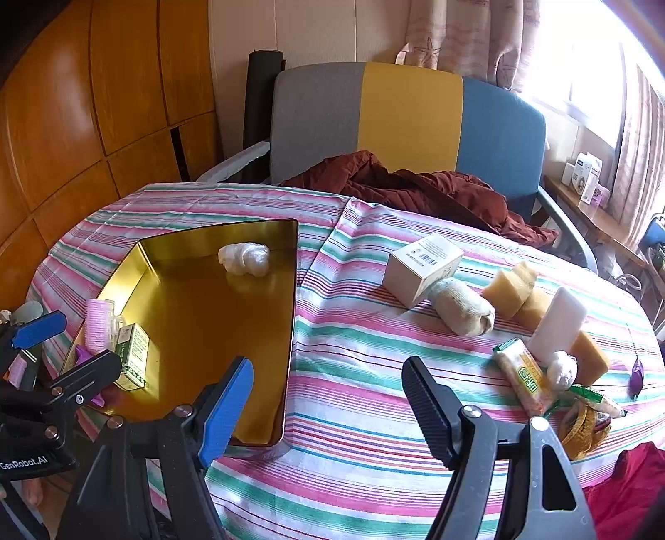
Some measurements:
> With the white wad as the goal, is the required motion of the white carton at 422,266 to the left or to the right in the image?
Left.
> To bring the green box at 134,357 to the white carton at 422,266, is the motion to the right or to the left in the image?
Right.
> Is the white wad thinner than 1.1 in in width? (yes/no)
No.
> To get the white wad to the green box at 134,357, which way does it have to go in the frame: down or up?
Down.
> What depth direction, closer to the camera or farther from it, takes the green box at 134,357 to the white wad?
Farther.
